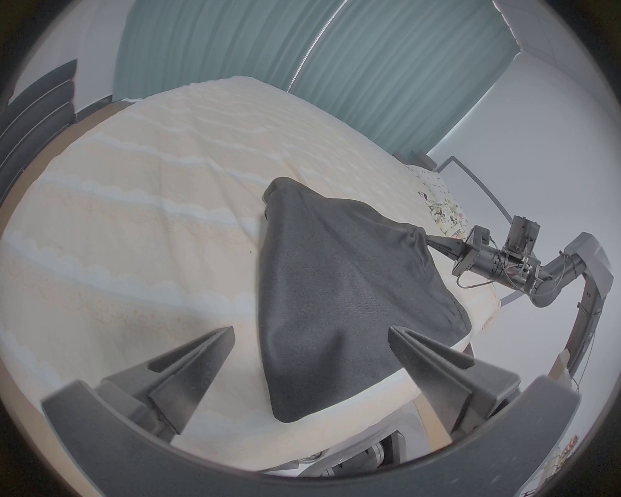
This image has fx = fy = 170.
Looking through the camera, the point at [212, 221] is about 13.1 cm away.
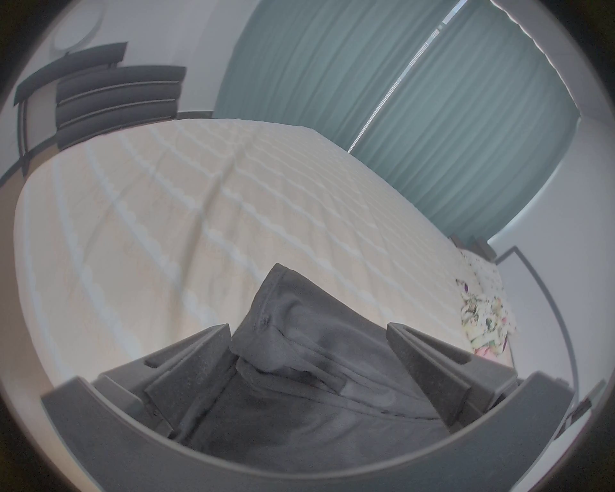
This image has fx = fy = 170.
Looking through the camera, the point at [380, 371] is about 16.0 cm away.
